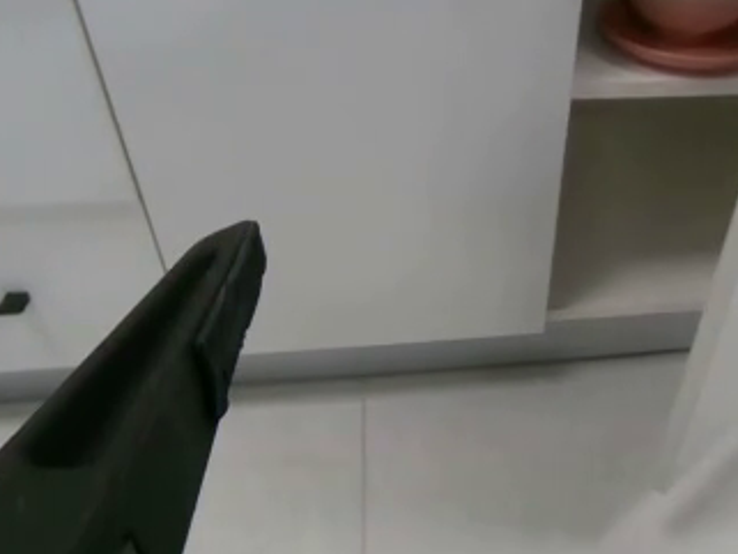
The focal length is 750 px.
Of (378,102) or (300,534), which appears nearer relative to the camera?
(378,102)

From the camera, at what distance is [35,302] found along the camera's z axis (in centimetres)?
80.5

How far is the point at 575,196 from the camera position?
38.18 inches

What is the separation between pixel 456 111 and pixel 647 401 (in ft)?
1.448

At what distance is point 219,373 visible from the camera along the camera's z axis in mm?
113

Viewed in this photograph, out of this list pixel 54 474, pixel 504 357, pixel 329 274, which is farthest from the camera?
pixel 504 357

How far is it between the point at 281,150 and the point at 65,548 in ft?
2.056

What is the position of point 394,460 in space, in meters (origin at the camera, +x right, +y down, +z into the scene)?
(0.031, 0.205, 0.848)

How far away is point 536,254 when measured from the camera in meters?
0.763

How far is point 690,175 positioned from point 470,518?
0.549 m

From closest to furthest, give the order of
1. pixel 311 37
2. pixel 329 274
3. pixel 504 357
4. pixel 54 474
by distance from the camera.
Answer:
pixel 54 474 → pixel 311 37 → pixel 329 274 → pixel 504 357

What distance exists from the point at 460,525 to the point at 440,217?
12.72 inches

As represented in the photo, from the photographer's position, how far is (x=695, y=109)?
3.534 ft

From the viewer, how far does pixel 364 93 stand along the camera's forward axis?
25.61 inches

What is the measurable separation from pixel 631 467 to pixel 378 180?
0.426 m

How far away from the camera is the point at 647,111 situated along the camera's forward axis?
1.081 meters

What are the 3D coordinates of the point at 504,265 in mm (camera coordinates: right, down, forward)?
(142, -12, 771)

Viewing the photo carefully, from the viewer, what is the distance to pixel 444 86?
645 millimetres

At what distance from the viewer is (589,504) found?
0.783m

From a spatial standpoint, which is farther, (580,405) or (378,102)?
(580,405)

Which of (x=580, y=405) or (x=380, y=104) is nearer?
(x=380, y=104)

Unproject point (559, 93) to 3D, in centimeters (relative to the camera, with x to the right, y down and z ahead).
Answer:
(16.8, -16.1, 64.8)

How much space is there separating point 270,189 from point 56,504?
0.643m
